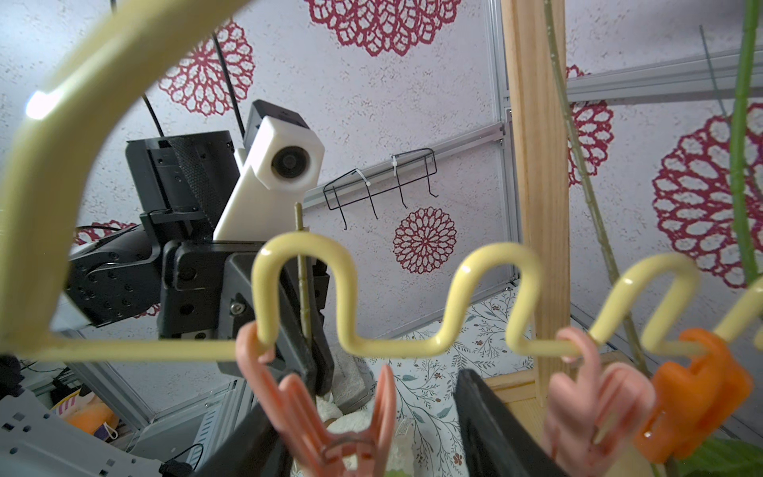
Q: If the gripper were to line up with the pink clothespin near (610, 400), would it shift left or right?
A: right
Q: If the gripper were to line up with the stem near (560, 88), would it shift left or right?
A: right
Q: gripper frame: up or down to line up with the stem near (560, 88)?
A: up
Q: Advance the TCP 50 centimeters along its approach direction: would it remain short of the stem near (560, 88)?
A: nope
